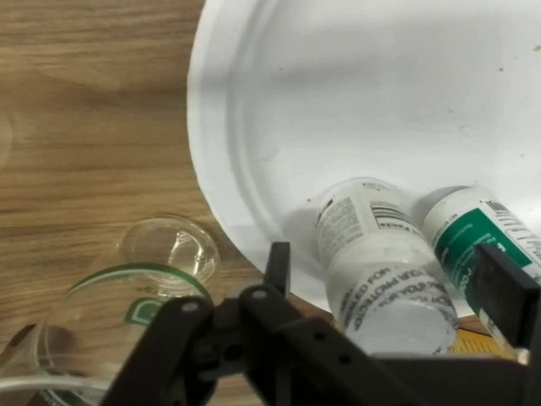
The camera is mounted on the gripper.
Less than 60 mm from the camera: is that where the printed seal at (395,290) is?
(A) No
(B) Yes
A
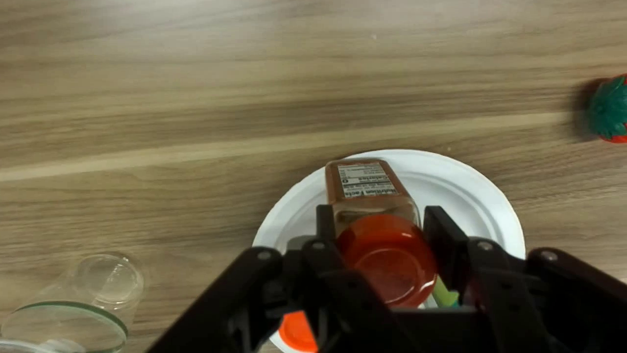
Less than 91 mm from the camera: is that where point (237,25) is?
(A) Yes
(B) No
B
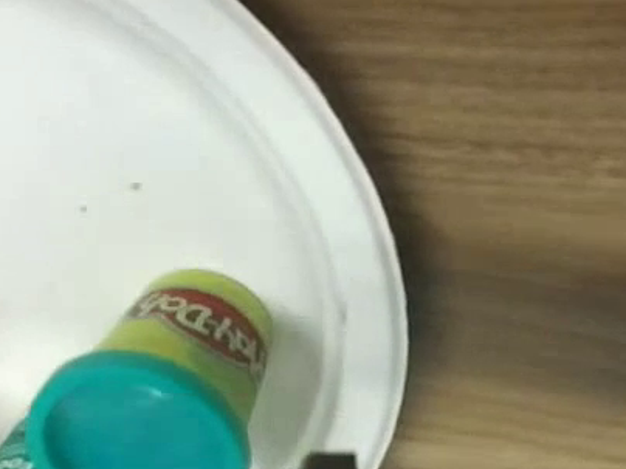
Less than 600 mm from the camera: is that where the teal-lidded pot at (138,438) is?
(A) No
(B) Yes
B
